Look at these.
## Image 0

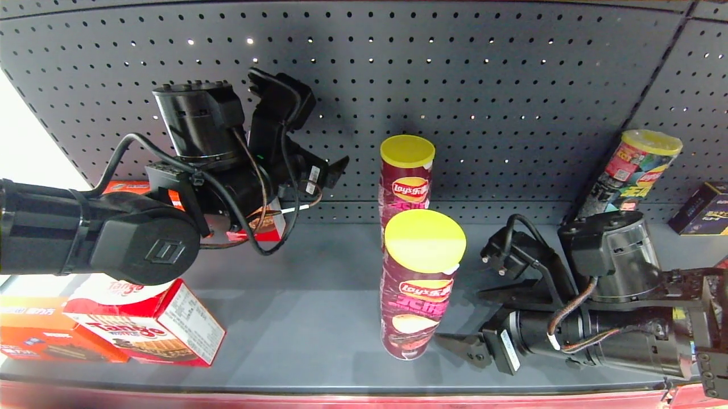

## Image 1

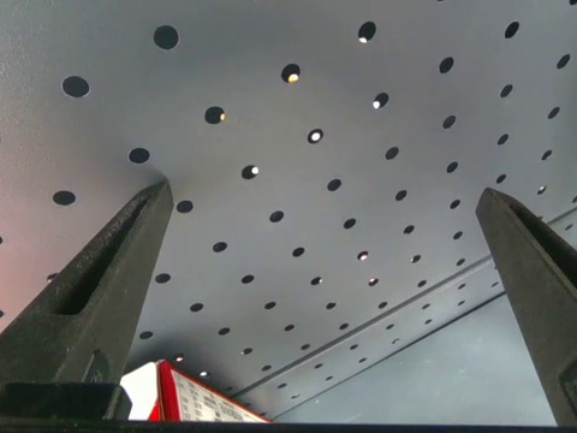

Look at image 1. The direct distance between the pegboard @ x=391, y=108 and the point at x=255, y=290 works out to 93 millimeters.
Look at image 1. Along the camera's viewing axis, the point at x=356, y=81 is 121 millimeters out.
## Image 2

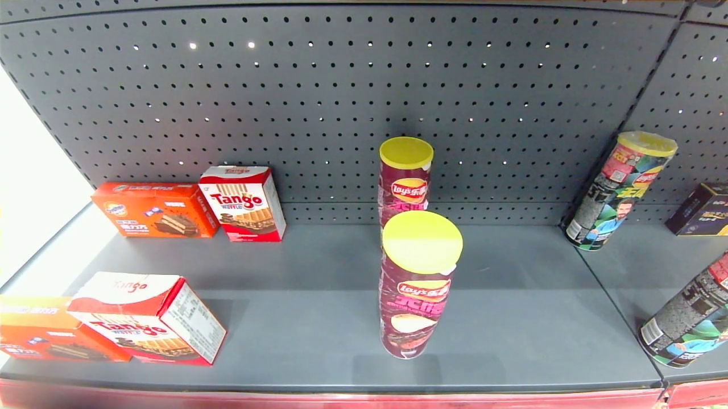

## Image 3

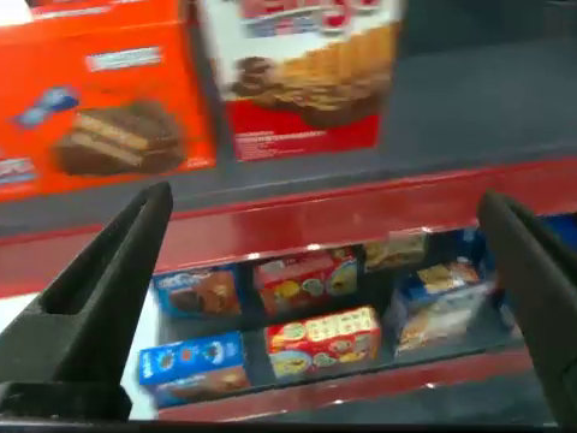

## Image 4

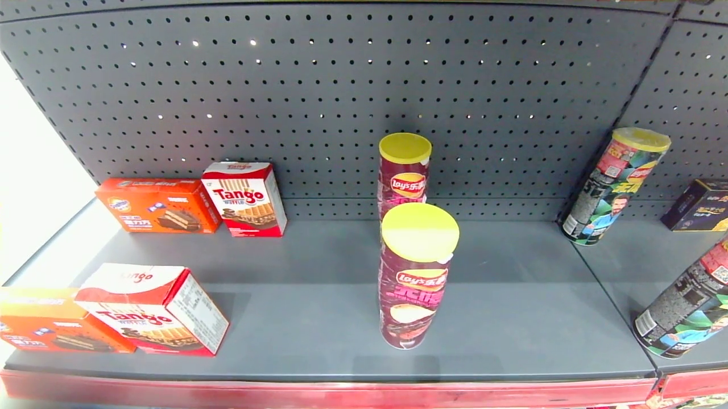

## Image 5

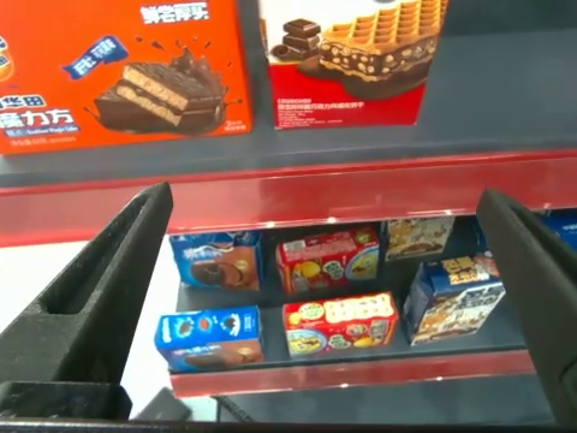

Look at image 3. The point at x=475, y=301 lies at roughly 486 millimeters from the camera.
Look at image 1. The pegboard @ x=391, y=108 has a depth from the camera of 133 millimeters.
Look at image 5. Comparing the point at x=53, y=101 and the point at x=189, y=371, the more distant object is the point at x=189, y=371.
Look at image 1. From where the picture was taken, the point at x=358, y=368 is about 259 millimeters away.
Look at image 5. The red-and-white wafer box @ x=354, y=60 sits 225 millimeters from the camera.
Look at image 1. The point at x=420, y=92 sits 133 millimeters from the camera.
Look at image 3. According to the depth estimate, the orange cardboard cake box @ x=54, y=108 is 212 millimeters from the camera.
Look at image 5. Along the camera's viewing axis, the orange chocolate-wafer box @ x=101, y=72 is 222 millimeters out.
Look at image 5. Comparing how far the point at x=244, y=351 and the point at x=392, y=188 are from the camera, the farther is the point at x=244, y=351.
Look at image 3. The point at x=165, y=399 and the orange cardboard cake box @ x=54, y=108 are 419 millimeters apart.
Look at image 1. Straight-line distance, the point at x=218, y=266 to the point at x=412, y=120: 91 millimeters.
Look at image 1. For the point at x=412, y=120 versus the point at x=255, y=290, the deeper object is the point at x=255, y=290.
